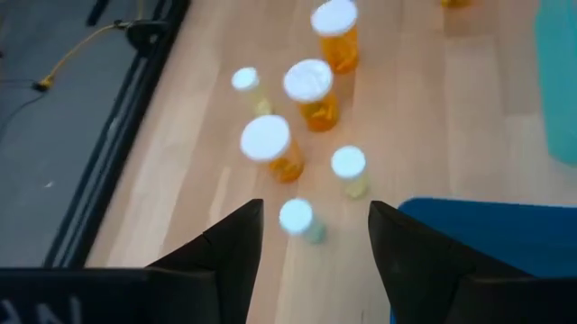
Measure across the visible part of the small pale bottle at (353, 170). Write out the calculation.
Real size ≈ 2.1 cm
Edges: (339, 177), (365, 165)
Size in pixels = √((365 - 339)² + (177 - 165)²) = 29 px
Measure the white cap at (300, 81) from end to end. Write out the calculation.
Real size ≈ 4.3 cm
Edges: (284, 81), (332, 81)
Size in pixels = 332 - 284 = 48 px
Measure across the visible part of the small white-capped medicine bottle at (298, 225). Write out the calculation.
Real size ≈ 2.4 cm
Edges: (287, 233), (314, 215)
Size in pixels = √((314 - 287)² + (233 - 215)²) = 32 px
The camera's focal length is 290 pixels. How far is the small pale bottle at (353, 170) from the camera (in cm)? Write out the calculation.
Depth = focal length × real size / size in pixels = 290 × 2.1 / 29 = 21.0 cm
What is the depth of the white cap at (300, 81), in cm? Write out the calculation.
Depth = focal length × real size / size in pixels = 290 × 4.3 / 48 = 26.0 cm
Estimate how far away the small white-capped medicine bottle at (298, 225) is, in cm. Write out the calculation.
Depth = focal length × real size / size in pixels = 290 × 2.4 / 32 = 21.8 cm
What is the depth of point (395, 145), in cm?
28.3
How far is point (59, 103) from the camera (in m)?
1.983
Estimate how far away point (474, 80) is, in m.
0.288
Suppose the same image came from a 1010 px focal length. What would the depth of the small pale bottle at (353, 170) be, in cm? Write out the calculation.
Depth = focal length × real size / size in pixels = 1010 × 2.1 / 29 = 73.1 cm
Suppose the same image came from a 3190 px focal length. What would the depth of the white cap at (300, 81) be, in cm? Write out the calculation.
Depth = focal length × real size / size in pixels = 3190 × 4.3 / 48 = 285.8 cm
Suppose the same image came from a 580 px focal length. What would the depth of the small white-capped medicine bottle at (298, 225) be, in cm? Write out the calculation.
Depth = focal length × real size / size in pixels = 580 × 2.4 / 32 = 43.5 cm
